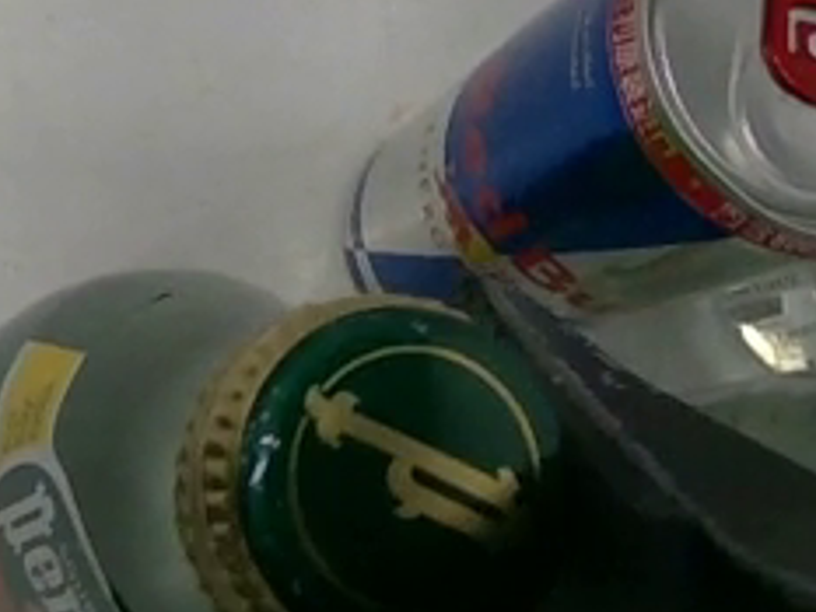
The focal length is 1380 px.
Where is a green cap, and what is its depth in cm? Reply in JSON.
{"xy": [362, 456], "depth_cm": 9.5}
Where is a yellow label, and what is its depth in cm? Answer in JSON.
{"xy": [43, 368], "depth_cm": 16.2}
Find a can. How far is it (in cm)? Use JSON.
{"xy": [761, 89], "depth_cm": 17.2}
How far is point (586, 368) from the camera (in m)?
0.11
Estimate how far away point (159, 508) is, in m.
0.12
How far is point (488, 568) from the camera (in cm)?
9.5
